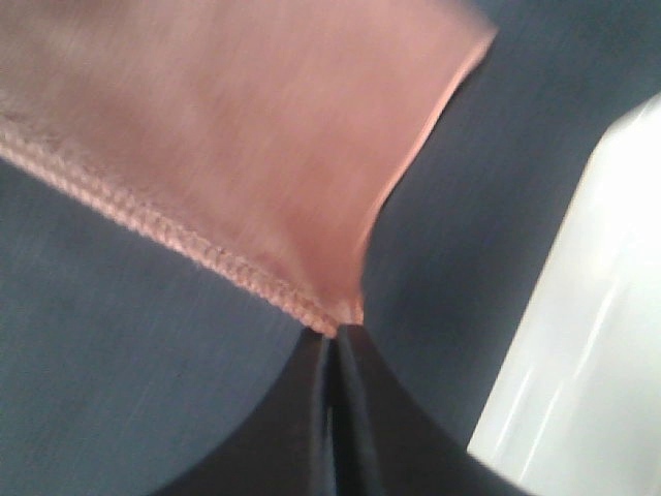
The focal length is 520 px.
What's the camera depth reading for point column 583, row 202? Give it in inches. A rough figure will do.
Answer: 12 in
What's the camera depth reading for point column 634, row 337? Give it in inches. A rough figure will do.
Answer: 12 in
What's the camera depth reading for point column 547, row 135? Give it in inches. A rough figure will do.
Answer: 12 in
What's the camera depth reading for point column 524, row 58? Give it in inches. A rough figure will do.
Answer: 12 in
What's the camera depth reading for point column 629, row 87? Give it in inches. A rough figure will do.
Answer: 12 in
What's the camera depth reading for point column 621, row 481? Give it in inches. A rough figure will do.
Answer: 12 in
